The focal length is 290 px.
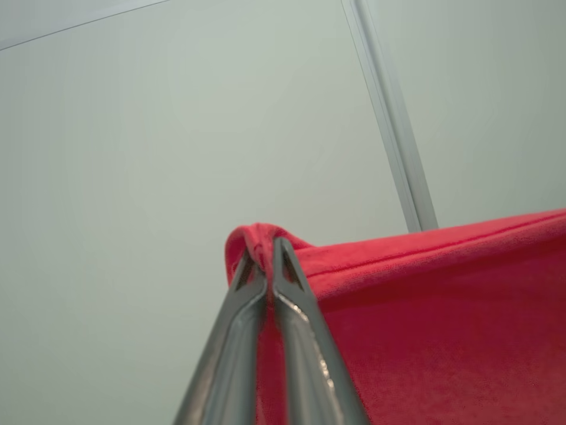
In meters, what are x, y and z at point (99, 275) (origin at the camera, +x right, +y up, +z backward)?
(-0.363, -0.124, -0.552)

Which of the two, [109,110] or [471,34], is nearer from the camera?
[109,110]

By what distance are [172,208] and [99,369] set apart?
356 mm

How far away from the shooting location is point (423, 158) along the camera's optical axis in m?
0.652

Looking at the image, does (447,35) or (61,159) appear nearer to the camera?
(61,159)

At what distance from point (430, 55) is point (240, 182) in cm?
51.4

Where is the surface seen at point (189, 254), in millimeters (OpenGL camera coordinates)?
(-188, -84, -576)

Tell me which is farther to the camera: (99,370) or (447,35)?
(447,35)

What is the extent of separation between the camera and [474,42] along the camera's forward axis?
67.6 centimetres

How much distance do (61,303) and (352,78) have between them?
75.5 cm

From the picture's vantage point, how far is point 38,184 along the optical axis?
544 millimetres

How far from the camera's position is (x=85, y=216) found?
0.553m

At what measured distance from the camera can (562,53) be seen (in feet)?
2.298

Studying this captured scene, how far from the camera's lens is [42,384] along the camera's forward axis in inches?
20.84

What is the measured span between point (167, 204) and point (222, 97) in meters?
0.245

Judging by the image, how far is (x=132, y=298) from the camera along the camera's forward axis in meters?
0.558

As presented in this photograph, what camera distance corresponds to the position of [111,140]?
0.564 metres

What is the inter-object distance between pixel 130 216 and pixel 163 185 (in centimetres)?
8.8

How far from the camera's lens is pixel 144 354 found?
1.825 ft

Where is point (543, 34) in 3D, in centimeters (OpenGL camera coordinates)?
(63.2, 43.3, -69.7)

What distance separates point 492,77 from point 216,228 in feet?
2.351
